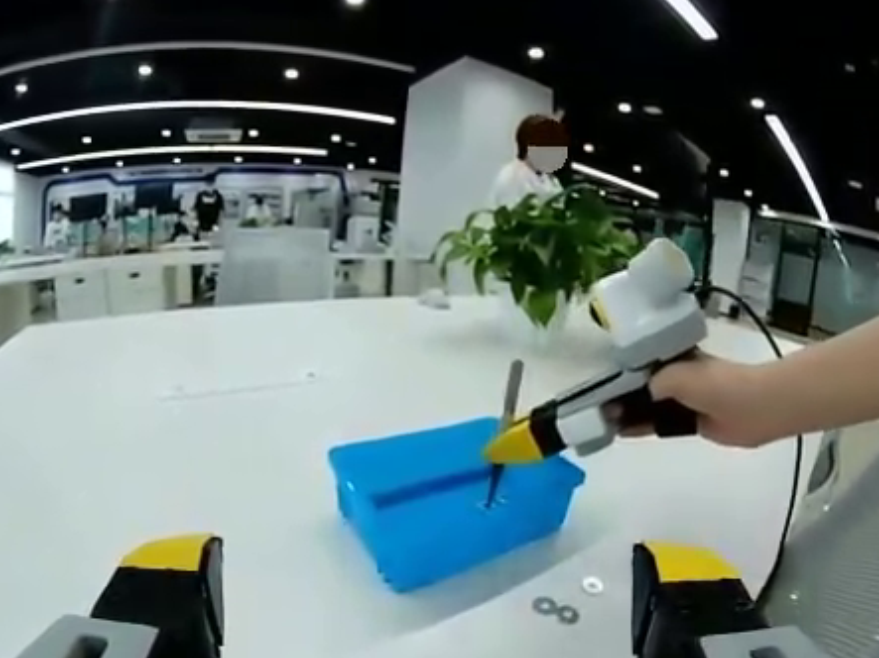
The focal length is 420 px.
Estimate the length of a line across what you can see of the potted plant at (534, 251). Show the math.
Physical size ~ 22.5 cm
Edge pixels: (500, 208), (573, 300)
Size in pixels = sqrt((573 - 500)**2 + (300 - 208)**2) = 117 px
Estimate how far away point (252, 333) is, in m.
0.79
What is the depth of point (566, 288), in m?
0.74
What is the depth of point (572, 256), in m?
0.72
